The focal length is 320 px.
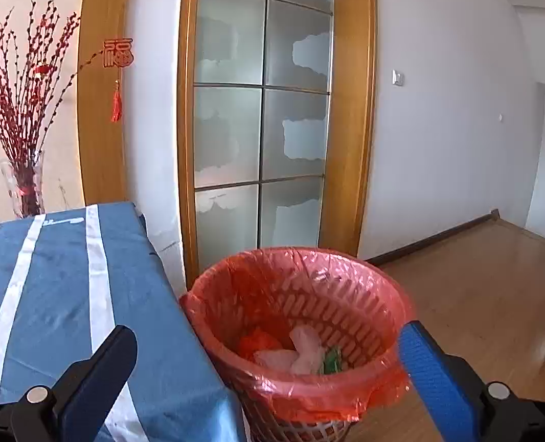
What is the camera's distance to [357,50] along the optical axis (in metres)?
1.473

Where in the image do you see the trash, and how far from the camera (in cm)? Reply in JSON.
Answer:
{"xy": [295, 356], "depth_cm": 43.1}

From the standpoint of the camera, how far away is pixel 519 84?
2.763 m

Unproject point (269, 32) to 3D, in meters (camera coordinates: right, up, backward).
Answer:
(-0.011, 0.971, -1.414)

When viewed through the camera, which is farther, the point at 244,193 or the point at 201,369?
the point at 244,193

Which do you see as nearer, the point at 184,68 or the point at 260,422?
the point at 260,422

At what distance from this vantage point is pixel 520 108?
293.9cm

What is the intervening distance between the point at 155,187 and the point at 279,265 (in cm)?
77.6

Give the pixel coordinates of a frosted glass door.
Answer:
(264, 108)

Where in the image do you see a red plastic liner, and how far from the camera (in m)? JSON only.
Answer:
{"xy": [320, 402], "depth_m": 0.254}

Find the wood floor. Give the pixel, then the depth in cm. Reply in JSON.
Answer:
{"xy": [474, 292], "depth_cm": 173.8}

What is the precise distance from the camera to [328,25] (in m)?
1.571

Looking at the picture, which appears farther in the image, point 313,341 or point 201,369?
point 313,341

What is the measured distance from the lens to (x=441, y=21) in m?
1.676

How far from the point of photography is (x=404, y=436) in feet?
2.768

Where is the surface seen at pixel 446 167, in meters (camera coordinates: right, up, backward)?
(1.348, 0.431, -2.162)

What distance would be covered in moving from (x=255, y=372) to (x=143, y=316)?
0.448ft

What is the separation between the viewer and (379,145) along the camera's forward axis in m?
1.683

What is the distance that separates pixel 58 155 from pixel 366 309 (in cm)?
102.3

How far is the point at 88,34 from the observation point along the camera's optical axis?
77.1 centimetres

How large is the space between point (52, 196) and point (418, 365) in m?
1.153
